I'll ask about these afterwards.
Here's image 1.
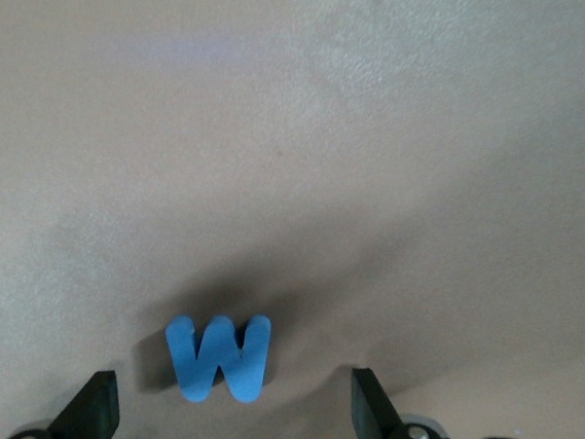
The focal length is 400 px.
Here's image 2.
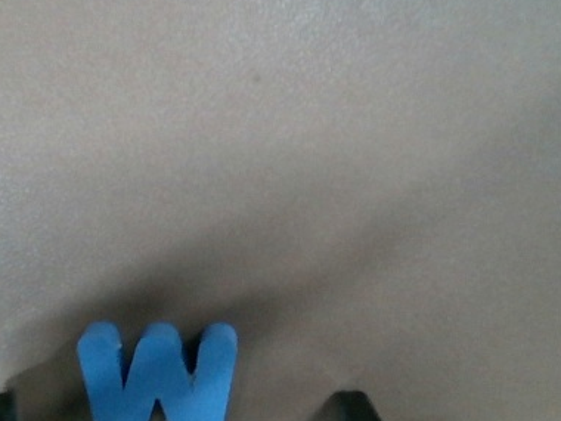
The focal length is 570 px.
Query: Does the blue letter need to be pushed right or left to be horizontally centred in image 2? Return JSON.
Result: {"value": "right"}
